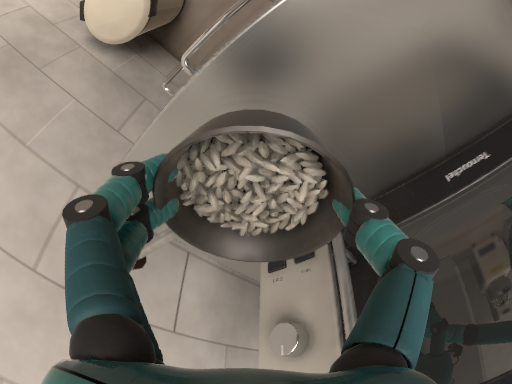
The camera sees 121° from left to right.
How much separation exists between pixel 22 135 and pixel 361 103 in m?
0.594

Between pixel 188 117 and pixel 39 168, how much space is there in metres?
0.385

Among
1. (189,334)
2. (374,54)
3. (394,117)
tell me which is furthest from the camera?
(189,334)

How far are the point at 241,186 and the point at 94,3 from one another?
795mm

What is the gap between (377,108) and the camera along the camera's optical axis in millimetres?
203

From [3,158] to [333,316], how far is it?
0.599m

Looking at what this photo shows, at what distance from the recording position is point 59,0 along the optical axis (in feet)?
1.593

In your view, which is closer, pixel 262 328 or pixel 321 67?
pixel 321 67

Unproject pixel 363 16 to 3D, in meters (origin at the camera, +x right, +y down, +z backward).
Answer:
(0.085, -0.139, -0.143)

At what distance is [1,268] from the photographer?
0.722 ft

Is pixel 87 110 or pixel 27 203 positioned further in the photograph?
pixel 87 110

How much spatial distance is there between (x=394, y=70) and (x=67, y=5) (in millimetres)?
1072

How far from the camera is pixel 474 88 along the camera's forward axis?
0.167 m

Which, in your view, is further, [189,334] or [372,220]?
[189,334]

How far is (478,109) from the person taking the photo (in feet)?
0.599

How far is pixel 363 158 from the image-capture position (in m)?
0.247

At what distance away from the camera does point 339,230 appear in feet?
0.404

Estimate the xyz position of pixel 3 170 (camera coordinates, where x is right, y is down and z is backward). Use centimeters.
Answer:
(-47.0, -4.0, -27.5)

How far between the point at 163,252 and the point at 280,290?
1.057ft

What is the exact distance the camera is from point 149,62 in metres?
0.780

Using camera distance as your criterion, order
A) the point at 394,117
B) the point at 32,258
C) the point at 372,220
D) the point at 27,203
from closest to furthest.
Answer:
the point at 372,220 < the point at 394,117 < the point at 32,258 < the point at 27,203

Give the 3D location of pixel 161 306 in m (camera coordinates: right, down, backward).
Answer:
(-0.195, 0.237, -0.438)

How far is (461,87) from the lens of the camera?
170mm
